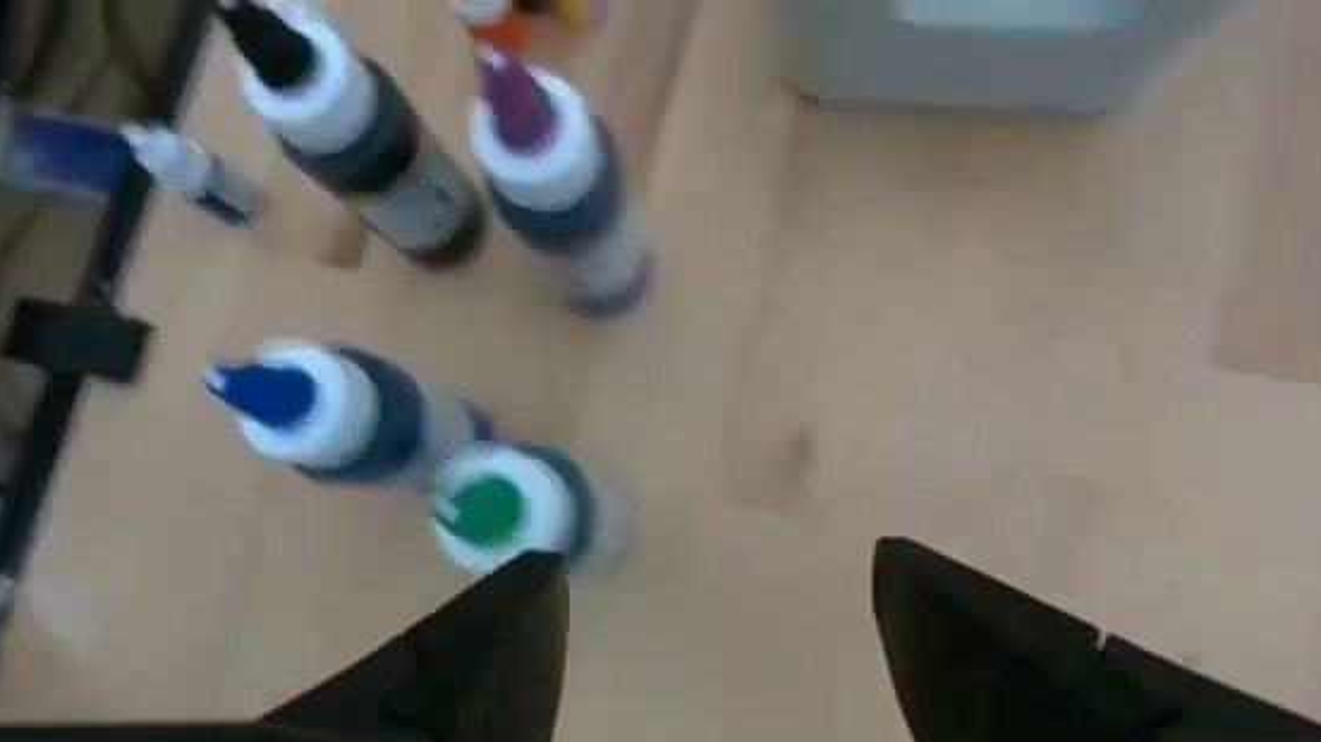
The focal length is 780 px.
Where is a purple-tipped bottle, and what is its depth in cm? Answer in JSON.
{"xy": [546, 154], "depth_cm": 17.1}
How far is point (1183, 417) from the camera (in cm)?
23.5
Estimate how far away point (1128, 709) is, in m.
0.061
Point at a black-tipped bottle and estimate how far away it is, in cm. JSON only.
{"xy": [319, 92], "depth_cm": 18.2}
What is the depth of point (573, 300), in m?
0.251
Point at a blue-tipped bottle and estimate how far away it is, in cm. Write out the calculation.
Position in the image: (341, 417)
Endpoints: (317, 477), (372, 354)
Apparent size = √((372 − 317)² + (477 − 354)²) = 135 px
Physical size ≈ 3.1 cm
Depth = focal length × physical size ÷ apparent size = 780 × 3.1 ÷ 135 = 17.9 cm
